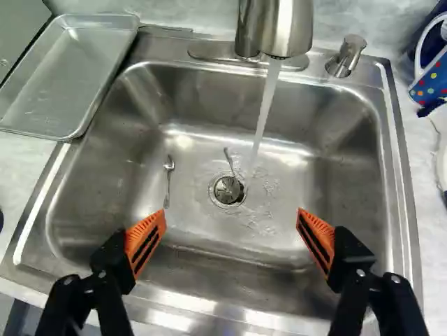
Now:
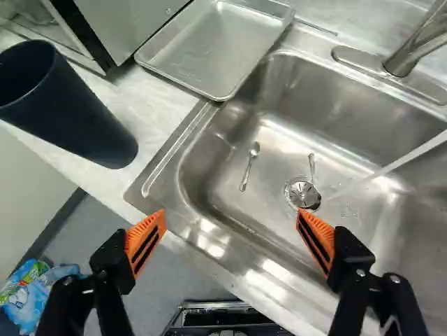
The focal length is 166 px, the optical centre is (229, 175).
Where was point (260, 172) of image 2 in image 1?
[180, 183]
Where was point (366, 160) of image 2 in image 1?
[275, 139]
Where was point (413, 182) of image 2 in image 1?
[317, 145]
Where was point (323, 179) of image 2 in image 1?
[242, 168]
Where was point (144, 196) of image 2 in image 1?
[17, 264]
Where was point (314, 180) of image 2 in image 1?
[234, 172]
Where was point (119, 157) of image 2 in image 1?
out of view
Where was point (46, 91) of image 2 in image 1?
out of view
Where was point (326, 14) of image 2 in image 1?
[172, 12]
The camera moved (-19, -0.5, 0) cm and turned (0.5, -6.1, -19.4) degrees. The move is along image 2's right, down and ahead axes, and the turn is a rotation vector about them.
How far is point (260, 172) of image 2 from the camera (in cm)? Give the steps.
Same point in image 1: (180, 183)
Lens distortion: small
Corrected for the turn = (180, 183) rotated by (-0.5, 6.1, 19.4) degrees = (198, 171)
Shift in x = 198 - 260 = -62 px
Pixels from centre = 198 - 229 = -31 px
Depth = (focal length · move right - pixels from centre · move ahead) / shift = (166 · (-19) - (-31) · 0) / (-62) = (-3154 - 0) / (-62) = -3154 / (-62) = 50.9 cm
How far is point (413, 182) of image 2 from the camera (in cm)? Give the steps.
Same point in image 1: (317, 145)
Lens distortion: too large to triangulate
Depth by eye ≈ 43.4 cm
